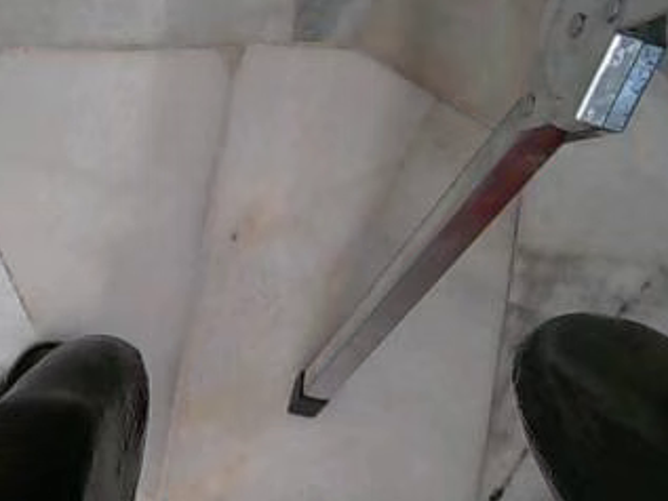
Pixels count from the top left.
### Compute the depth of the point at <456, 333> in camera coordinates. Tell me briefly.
0.677 m or so.

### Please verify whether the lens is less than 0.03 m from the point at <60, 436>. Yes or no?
no

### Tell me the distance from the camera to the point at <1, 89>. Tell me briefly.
Somewhere near 0.580 m.

